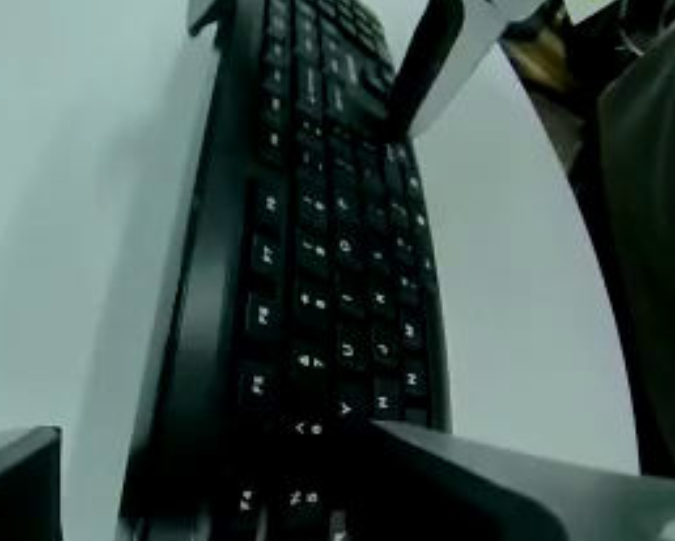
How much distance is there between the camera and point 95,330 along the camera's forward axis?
0.593 feet

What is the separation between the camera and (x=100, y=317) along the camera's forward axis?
184 mm

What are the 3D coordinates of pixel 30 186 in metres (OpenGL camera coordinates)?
(-0.205, 0.055, -0.208)

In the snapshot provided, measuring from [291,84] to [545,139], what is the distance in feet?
0.722

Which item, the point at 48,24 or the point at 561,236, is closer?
the point at 561,236

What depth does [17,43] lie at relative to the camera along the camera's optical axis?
0.891 feet

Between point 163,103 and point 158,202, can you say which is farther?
point 163,103

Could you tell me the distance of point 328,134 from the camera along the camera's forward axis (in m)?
0.173

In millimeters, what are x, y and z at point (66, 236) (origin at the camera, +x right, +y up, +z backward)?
(-161, 18, -199)

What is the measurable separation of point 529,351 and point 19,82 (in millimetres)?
436

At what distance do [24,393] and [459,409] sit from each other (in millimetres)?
219

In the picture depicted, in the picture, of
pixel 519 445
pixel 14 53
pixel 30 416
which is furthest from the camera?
pixel 14 53

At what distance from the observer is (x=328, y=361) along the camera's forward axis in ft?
0.387

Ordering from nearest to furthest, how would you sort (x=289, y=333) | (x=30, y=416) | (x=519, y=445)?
(x=289, y=333) → (x=30, y=416) → (x=519, y=445)

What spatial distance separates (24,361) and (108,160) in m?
0.143

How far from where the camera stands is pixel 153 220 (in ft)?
0.703

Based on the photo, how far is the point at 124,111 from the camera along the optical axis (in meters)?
0.249

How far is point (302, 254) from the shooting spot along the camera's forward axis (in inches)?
4.90

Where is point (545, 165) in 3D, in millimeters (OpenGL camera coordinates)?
(153, 71, -282)

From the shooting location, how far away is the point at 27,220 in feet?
0.648

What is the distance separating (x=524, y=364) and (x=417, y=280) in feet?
0.345

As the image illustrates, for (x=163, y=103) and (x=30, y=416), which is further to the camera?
(x=163, y=103)

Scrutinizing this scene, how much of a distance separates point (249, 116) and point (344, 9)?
176 millimetres
